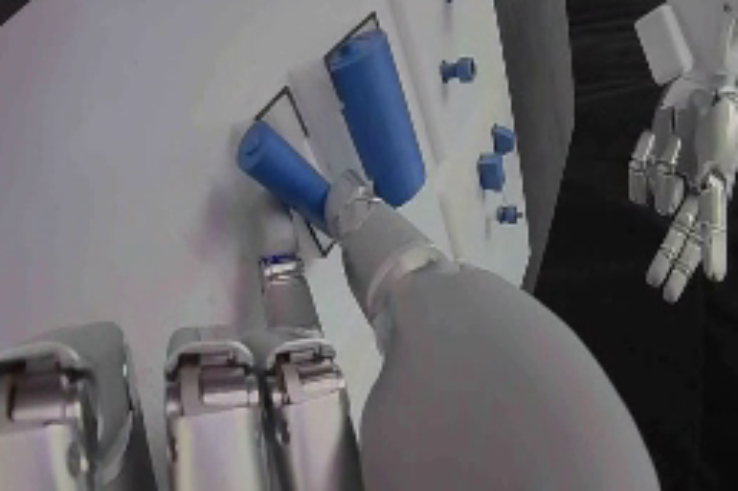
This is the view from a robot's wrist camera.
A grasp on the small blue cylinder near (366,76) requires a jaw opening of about twenty-five millimetres.
